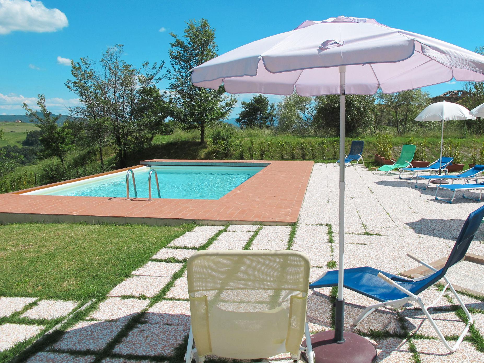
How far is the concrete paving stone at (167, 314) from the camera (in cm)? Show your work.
Opposite edges: (145, 315), (190, 318)
Real span ~ 35.3 cm
Span in pixels = sqrt((190 - 145)**2 + (318 - 315)**2) = 45 px
Focal length ~ 330 px
Distance = focal length * real span / span in pixels = 330 * 35.3 / 45 = 258.9 cm
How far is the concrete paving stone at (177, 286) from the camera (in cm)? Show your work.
Opposite edges: (164, 296), (188, 296)
Real span ~ 21.6 cm
Span in pixels = 188 - 164 = 24 px
Distance = focal length * real span / span in pixels = 330 * 21.6 / 24 = 297.0 cm
